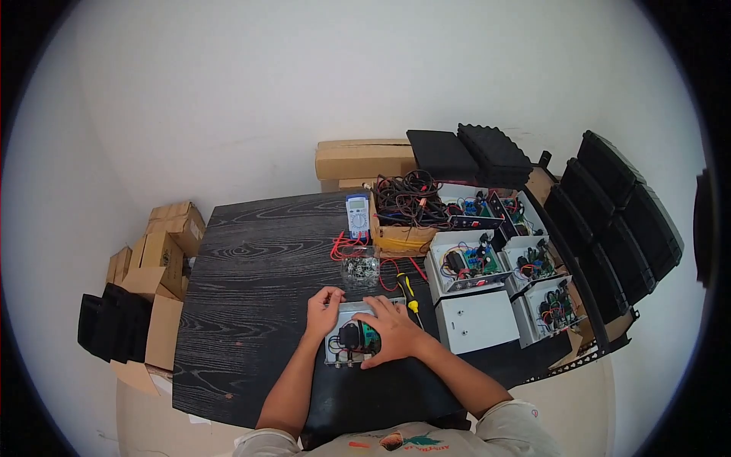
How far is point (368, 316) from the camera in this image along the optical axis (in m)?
0.47

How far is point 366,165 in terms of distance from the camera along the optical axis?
1.02 m

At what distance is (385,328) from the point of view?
0.45 meters

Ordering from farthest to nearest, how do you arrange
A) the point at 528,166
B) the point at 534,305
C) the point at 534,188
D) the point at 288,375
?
the point at 534,188 → the point at 528,166 → the point at 534,305 → the point at 288,375

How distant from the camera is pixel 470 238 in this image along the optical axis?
1.975ft

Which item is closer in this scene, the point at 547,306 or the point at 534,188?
the point at 547,306

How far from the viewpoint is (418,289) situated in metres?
0.60

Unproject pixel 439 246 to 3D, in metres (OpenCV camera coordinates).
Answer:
(0.224, 0.050, 0.595)

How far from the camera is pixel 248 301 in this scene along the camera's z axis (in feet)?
1.89

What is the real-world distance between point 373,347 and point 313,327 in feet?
0.47

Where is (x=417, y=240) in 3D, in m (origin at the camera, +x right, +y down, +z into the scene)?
(0.164, 0.034, 0.613)

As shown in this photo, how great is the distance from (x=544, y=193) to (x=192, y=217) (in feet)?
6.41

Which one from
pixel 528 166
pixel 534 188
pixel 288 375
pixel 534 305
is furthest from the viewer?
pixel 534 188

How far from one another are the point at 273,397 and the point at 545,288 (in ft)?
2.43

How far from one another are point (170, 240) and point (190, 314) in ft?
2.89

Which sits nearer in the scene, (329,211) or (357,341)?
(357,341)

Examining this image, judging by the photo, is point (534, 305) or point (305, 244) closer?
point (534, 305)

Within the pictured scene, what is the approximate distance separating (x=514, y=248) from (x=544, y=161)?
2.199ft

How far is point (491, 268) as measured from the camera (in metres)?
0.55

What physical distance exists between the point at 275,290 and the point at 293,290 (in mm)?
52

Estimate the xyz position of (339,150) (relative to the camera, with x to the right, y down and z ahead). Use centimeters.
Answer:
(-7.6, -36.0, 104.8)

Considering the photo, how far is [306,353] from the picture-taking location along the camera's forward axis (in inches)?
17.64

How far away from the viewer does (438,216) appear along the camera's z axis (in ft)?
1.87
